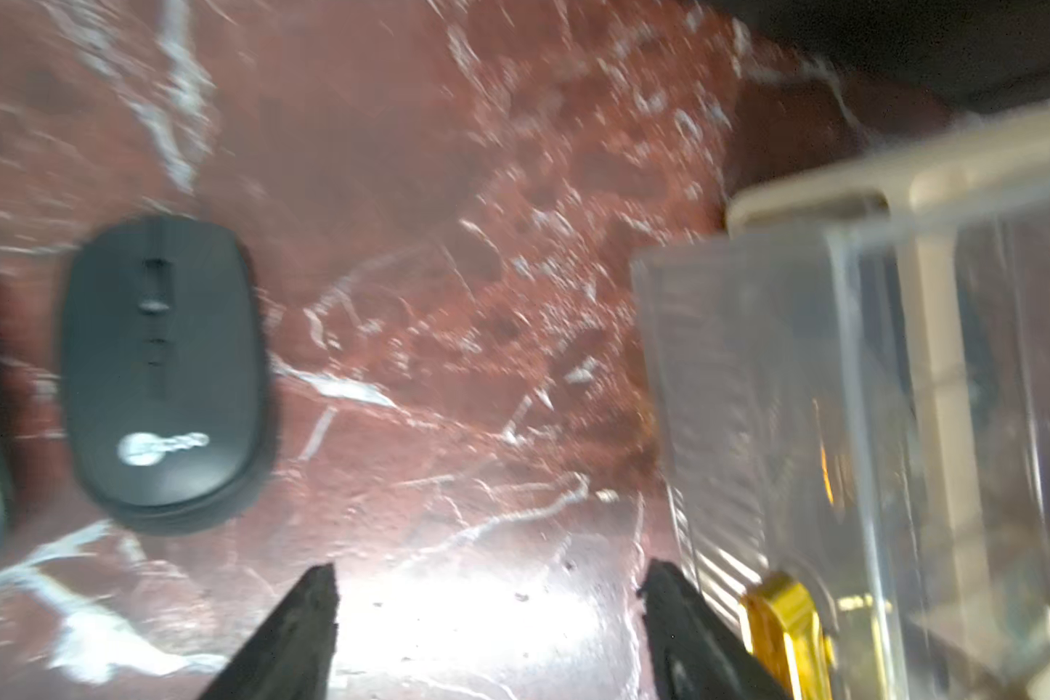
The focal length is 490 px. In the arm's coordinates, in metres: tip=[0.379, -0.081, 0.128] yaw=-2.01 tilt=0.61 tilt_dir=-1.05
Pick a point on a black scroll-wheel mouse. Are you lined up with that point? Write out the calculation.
Black scroll-wheel mouse: at (164, 356)
Spot straight below the gripper: (389, 446)
Error right in the picture ≈ -0.073 m
Error up in the picture ≈ 0.038 m
Picture right, in the arm's axes = (cos(yaw), sin(yaw)) = (cos(-2.01), sin(-2.01)) = (-0.425, -0.905)
Picture up, in the arm's axes = (-sin(yaw), cos(yaw)) = (0.905, -0.425)
Move = error right × picture right + error up × picture up = -0.073 × (-0.425, -0.905) + 0.038 × (0.905, -0.425) = (0.065, 0.050) m
Target = tip + move = (0.379, -0.081) + (0.065, 0.050) = (0.444, -0.031) m
Distance to move = √(0.065² + 0.050²) = 0.082 m
Lined up (within 0.02 m)? 0.082 ≥ 0.02, so no
